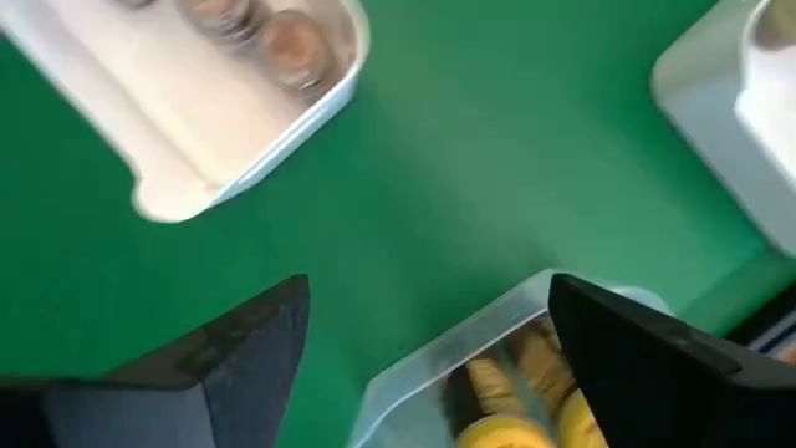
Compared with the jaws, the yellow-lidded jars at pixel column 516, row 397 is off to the right.
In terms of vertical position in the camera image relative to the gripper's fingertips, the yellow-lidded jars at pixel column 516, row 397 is further down.
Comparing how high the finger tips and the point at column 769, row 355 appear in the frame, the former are higher.
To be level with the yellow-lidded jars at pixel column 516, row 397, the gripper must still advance 2 inches.
